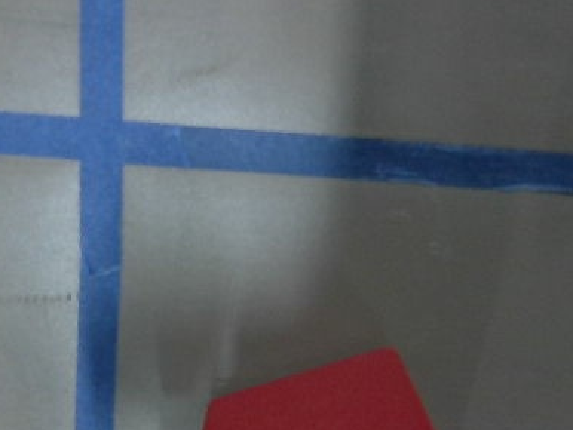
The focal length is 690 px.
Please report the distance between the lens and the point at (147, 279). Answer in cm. 16.7 cm
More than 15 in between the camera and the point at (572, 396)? nope
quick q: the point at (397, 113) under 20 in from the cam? yep
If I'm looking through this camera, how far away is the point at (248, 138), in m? 0.161 m
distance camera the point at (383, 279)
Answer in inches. 6.6 in
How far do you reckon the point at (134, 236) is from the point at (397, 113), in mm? 68 mm
